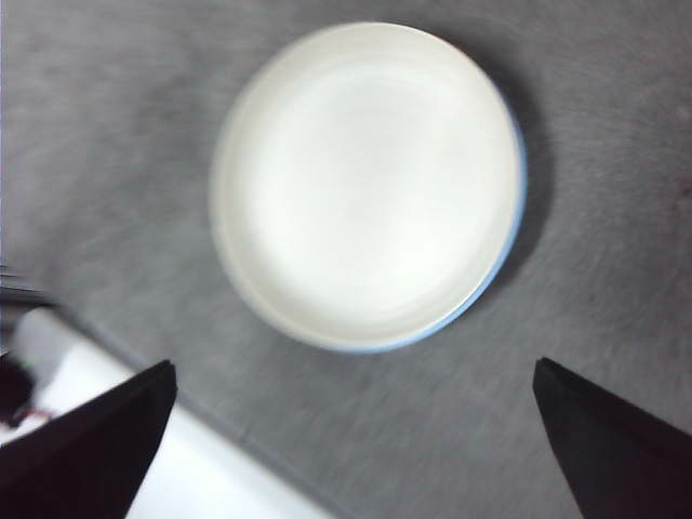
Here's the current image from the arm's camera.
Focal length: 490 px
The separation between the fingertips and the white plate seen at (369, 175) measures 21.7 cm.
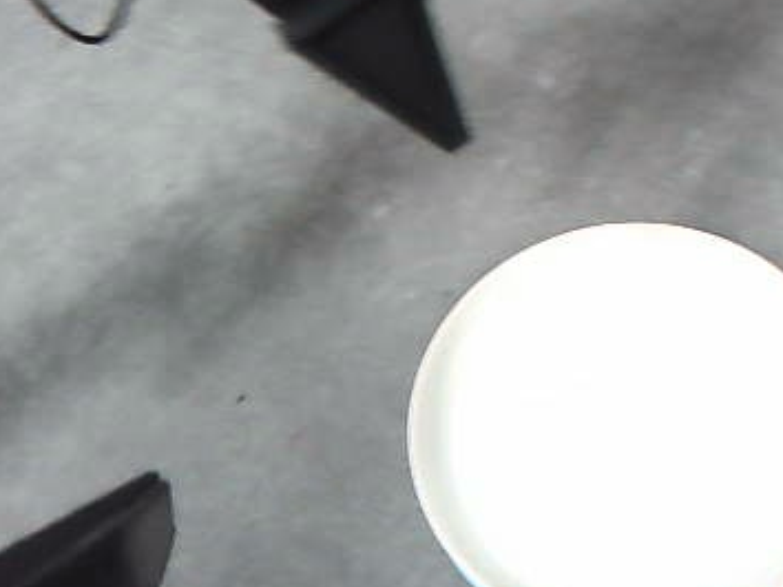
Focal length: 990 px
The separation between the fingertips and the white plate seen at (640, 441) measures 35.6 cm.
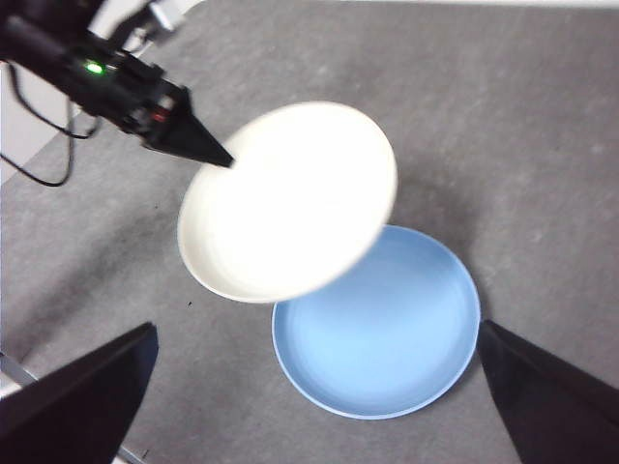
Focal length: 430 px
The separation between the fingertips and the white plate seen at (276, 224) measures 26.9 cm.
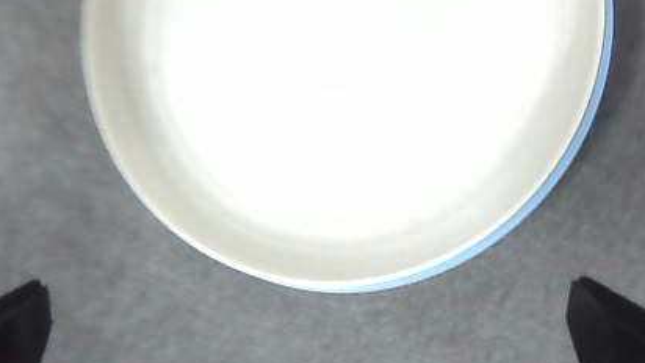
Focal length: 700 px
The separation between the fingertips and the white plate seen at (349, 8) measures 19.2 cm.
